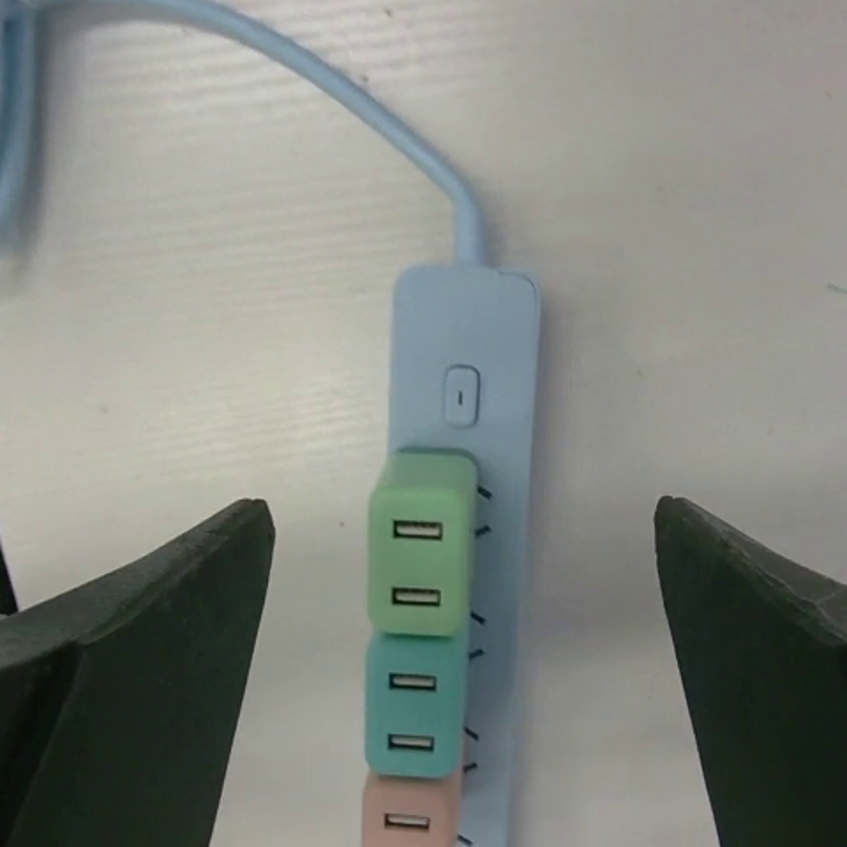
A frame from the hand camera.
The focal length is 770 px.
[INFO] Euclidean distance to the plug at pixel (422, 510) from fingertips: 0.041 m
